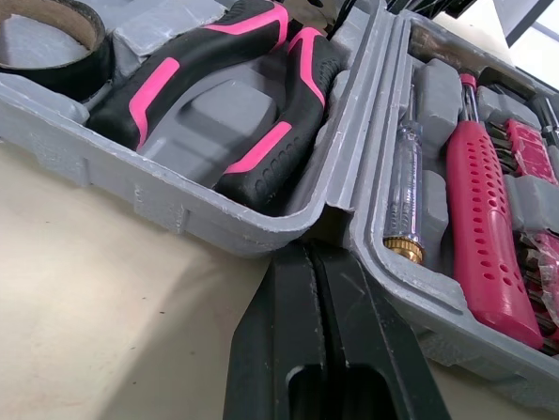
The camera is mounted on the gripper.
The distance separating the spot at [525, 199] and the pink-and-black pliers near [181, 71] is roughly 127 mm.
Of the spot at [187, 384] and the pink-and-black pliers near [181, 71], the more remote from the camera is the pink-and-black pliers near [181, 71].
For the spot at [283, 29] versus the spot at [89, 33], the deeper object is the spot at [283, 29].
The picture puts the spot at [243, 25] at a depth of 127 mm.
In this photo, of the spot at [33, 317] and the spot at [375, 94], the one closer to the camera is the spot at [33, 317].
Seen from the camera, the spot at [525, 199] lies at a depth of 136 mm.
